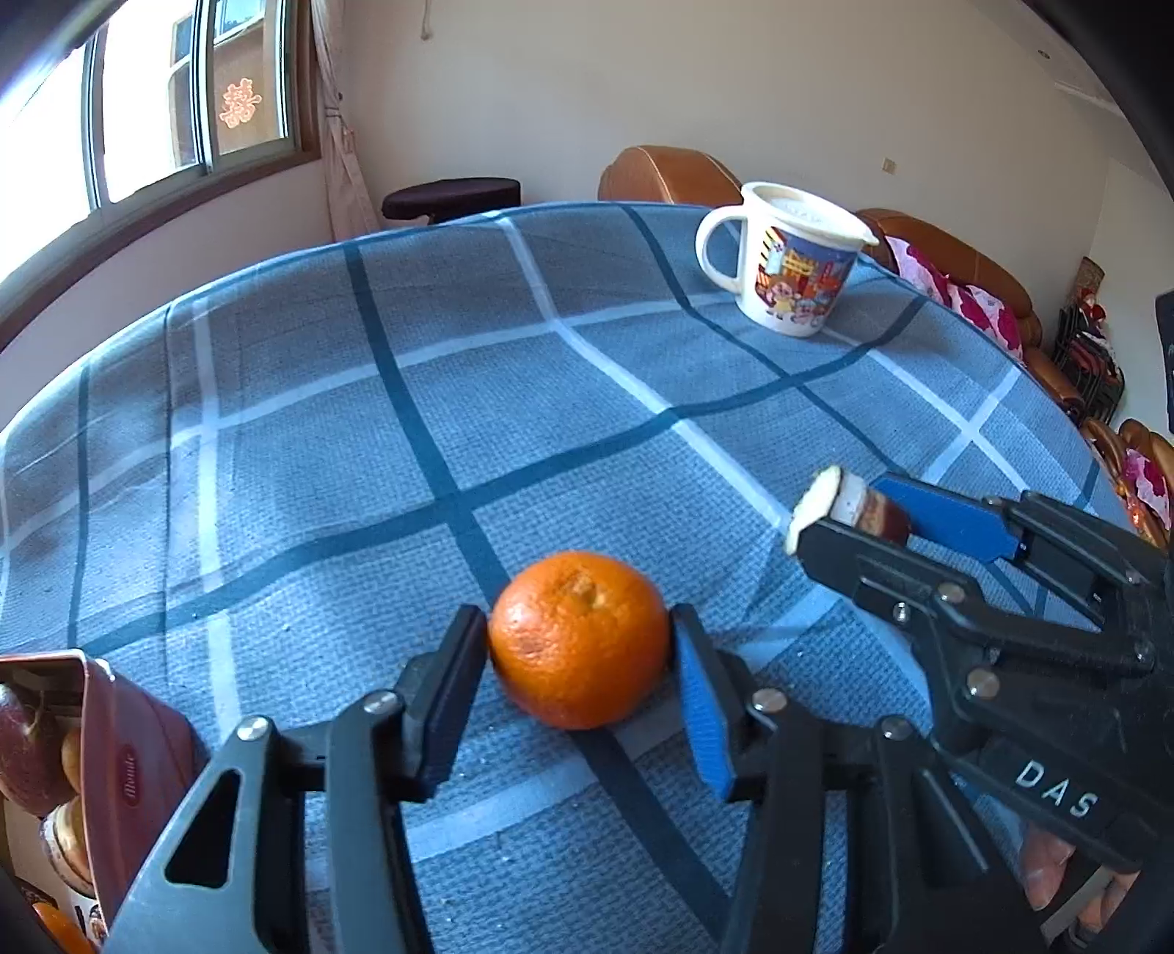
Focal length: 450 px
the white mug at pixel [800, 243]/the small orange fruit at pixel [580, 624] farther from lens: white mug
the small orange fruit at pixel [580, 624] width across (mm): 43
